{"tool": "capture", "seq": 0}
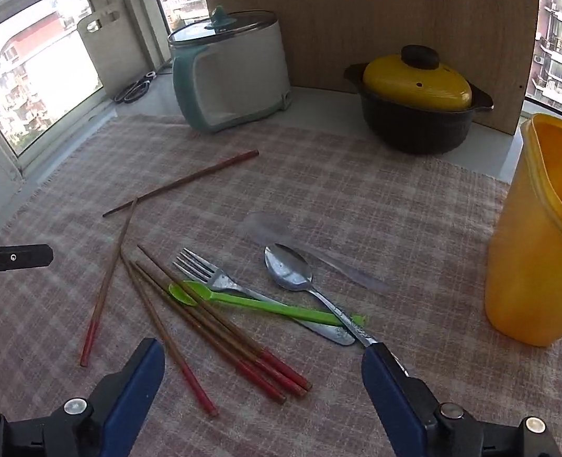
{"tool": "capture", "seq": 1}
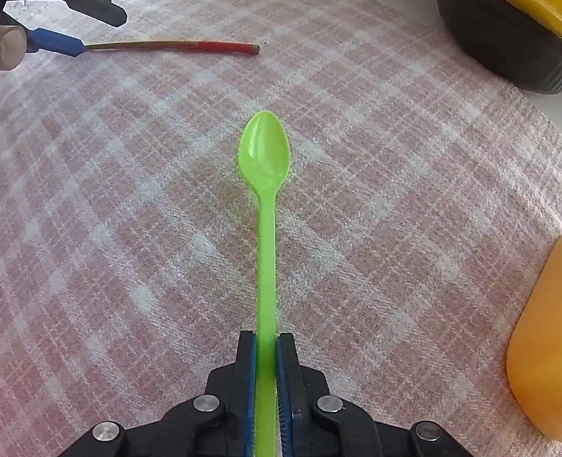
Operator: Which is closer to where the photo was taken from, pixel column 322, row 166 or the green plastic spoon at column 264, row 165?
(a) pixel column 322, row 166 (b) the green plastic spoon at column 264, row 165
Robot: (b) the green plastic spoon at column 264, row 165
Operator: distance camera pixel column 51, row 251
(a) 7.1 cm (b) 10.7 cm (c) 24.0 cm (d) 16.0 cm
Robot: (d) 16.0 cm
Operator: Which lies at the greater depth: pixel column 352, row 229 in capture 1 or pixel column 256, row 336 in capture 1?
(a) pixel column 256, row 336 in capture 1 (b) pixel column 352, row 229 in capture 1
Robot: (b) pixel column 352, row 229 in capture 1
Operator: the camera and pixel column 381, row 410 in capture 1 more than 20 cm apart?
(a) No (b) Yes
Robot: (a) No
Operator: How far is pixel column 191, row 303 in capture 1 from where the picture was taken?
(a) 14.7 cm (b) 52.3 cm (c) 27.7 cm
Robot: (a) 14.7 cm
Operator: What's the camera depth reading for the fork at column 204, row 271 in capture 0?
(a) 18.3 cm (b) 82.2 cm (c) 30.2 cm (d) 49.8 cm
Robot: (c) 30.2 cm
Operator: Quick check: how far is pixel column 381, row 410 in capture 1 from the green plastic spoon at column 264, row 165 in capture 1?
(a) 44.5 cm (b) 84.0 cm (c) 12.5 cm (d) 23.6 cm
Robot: (c) 12.5 cm
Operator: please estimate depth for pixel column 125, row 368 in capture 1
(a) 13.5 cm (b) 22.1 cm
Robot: (a) 13.5 cm
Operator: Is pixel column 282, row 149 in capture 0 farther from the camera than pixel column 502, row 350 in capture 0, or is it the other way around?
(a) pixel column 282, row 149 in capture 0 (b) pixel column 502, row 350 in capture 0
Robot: (a) pixel column 282, row 149 in capture 0
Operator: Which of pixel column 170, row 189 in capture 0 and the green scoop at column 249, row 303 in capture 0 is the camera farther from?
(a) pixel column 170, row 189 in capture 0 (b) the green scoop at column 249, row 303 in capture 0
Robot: (a) pixel column 170, row 189 in capture 0
